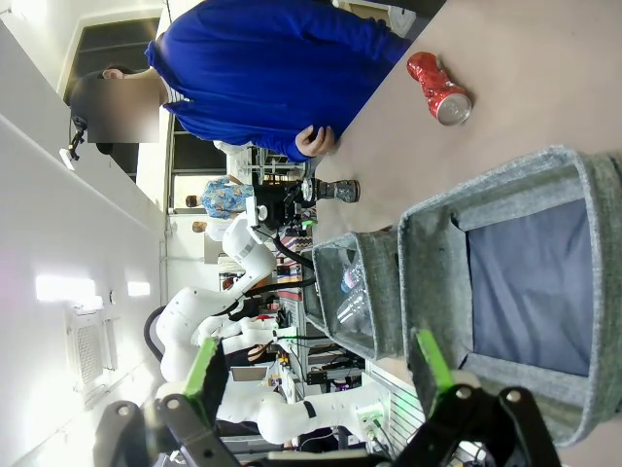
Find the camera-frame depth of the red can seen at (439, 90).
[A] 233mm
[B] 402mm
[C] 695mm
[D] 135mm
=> [B] 402mm
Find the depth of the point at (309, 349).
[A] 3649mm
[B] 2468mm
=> [B] 2468mm
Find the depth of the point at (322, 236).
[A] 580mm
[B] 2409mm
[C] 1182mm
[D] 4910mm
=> [C] 1182mm
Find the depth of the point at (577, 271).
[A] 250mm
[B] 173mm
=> [A] 250mm
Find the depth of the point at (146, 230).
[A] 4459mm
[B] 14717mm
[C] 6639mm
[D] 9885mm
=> [A] 4459mm
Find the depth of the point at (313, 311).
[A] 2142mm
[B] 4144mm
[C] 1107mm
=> [C] 1107mm
